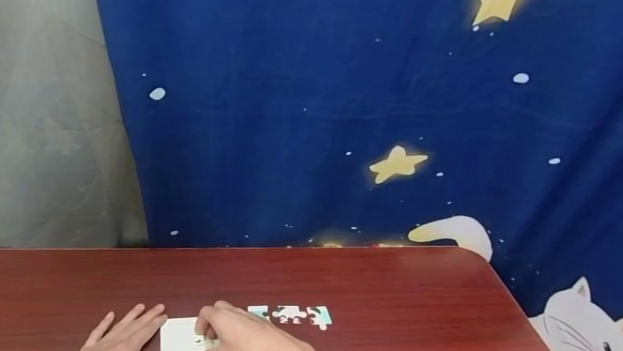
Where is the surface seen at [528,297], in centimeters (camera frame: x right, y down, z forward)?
(32.3, 21.0, 75.9)

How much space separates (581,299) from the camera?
64.8cm

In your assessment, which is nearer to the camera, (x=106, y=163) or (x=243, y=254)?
(x=106, y=163)

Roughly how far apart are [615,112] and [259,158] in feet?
1.360

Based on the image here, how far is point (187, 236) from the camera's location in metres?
0.683

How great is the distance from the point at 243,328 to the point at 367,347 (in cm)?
21.2

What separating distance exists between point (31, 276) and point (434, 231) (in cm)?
66.1

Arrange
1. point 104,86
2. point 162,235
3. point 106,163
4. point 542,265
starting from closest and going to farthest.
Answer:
1. point 104,86
2. point 106,163
3. point 162,235
4. point 542,265

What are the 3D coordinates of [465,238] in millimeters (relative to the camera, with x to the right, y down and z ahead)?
(261, 124, 847)

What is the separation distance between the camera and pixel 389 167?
2.140 feet

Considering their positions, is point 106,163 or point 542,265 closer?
point 106,163

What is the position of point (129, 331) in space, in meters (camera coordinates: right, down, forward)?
(-0.234, 0.225, 0.533)

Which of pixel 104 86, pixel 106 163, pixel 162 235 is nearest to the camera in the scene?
pixel 104 86

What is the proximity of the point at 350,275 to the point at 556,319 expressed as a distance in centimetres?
27.5

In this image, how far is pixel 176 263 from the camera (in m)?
0.674

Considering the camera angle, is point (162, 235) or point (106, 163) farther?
point (162, 235)

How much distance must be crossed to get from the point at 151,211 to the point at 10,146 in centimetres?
21.3

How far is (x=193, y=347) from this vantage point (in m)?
0.560

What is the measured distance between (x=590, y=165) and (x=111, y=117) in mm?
607

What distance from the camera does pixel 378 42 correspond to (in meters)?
0.495

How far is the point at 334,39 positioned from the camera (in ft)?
1.589

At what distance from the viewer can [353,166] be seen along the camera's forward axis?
63.2 cm

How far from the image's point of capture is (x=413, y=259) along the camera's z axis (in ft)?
2.582
